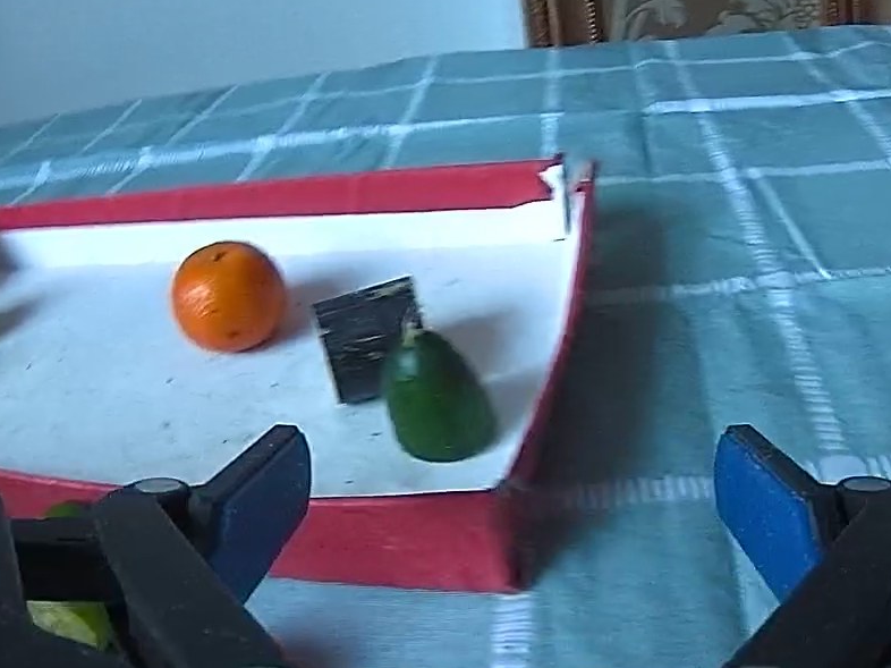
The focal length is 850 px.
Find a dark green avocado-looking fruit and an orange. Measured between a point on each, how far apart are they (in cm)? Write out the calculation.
Dark green avocado-looking fruit: pixel (443, 421), depth ≈ 22.9 cm
Orange: pixel (229, 293), depth ≈ 28.7 cm
Difference in the image plane ≈ 8.6 cm
Depth difference = 28.7 − 22.9 = 5.8 cm
Total distance = √(difference in the image plane² + depth difference²) = √(8.6² + 5.8²) = 10.4 cm
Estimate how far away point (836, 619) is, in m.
0.065
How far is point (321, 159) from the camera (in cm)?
48.1
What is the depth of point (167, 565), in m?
0.073
